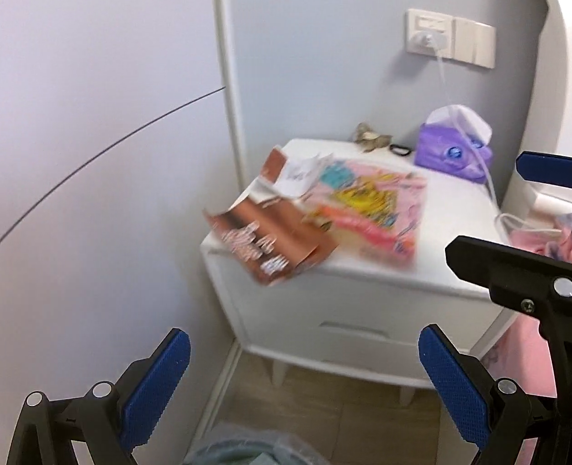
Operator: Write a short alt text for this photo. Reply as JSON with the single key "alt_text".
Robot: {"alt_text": "A robot gripper's view of a white bedside table with wrappers, a colourful pink item and a purple tissue pack on top"}
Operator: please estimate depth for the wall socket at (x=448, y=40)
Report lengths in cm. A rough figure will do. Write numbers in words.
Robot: thirty-four centimetres
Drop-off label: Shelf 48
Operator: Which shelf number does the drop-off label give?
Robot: Shelf 48
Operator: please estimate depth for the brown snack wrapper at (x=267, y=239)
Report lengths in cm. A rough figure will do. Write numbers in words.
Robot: twenty-nine centimetres
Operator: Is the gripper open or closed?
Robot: The gripper is open.
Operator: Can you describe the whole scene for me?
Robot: A low white table stands in the corner of a room against pale walls, with a brown wrapper, a colourful pink item and a purple tissue pack on top. A cable runs down from a socket on the wall behind it. Black and blue gripper parts show at the edges, and a clear plastic bag or liner is on the floor at the bottom.
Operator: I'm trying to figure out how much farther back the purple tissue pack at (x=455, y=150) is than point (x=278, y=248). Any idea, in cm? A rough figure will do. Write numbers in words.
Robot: nine centimetres
